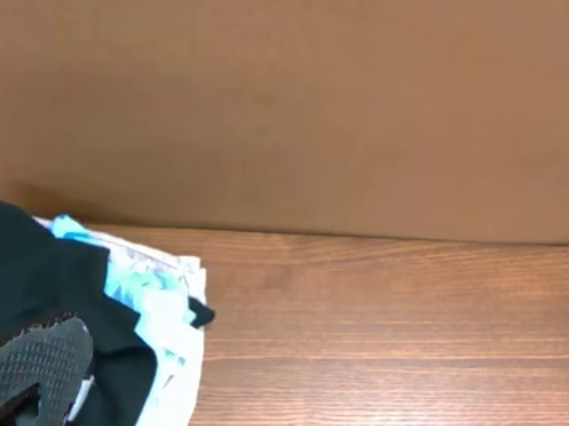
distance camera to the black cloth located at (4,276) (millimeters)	436
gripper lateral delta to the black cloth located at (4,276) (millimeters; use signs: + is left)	277
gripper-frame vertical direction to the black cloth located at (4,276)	down
